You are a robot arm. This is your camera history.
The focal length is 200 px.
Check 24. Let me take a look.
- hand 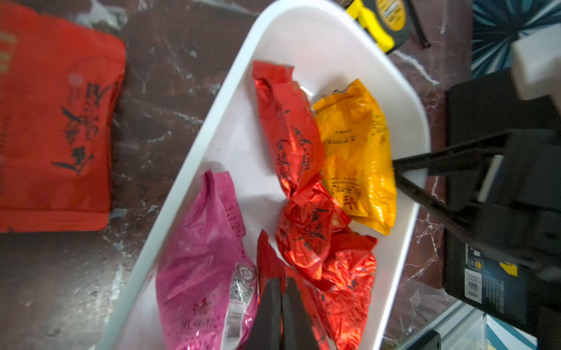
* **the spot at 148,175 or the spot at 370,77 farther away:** spot at 370,77
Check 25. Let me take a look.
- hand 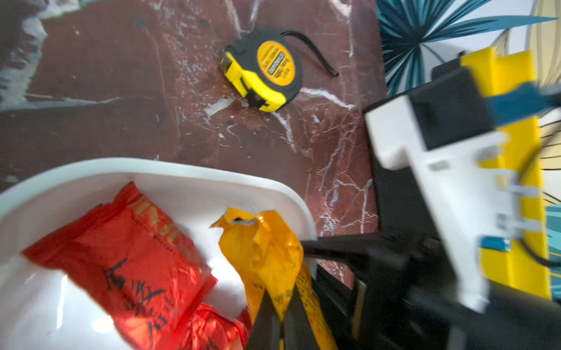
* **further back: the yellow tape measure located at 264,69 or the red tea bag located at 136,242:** yellow tape measure
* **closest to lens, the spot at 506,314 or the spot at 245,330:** spot at 506,314
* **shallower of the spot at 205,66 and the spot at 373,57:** spot at 205,66
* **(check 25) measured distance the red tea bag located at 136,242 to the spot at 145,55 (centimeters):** 13.4
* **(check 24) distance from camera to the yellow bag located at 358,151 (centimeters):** 15.2
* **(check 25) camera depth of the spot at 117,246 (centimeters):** 11.3
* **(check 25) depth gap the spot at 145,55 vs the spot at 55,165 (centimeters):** 3.1
